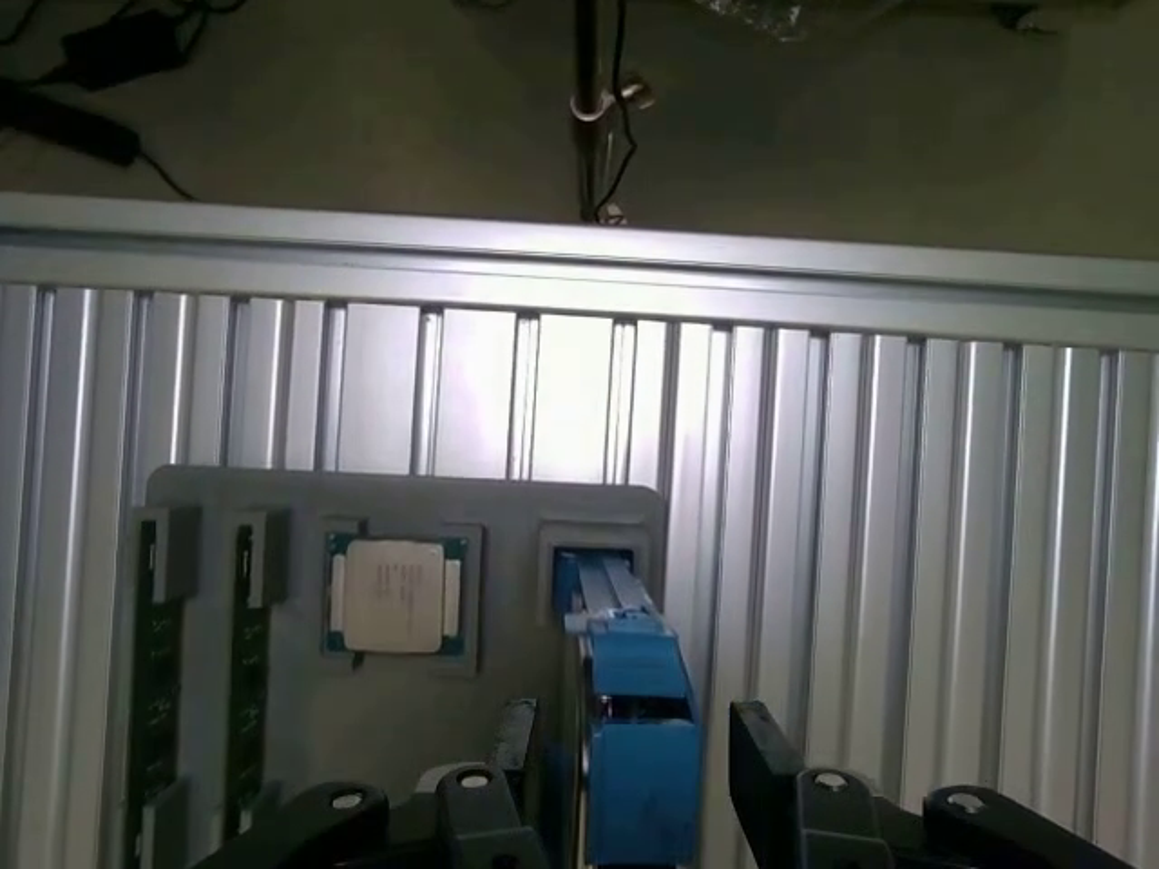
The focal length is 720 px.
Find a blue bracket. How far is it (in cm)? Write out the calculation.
Position in the image: (645, 743)
Opposite edges: (590, 713), (694, 699)
Apparent span = √((694 - 590)² + (713 - 699)²) = 105 px
Physical span ≈ 1.9 cm
Distance = focal length · physical span / apparent span = 720 · 1.9 / 105 = 13.0 cm
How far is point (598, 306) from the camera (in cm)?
28.9
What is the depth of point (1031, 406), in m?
0.29
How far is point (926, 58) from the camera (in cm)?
113.3
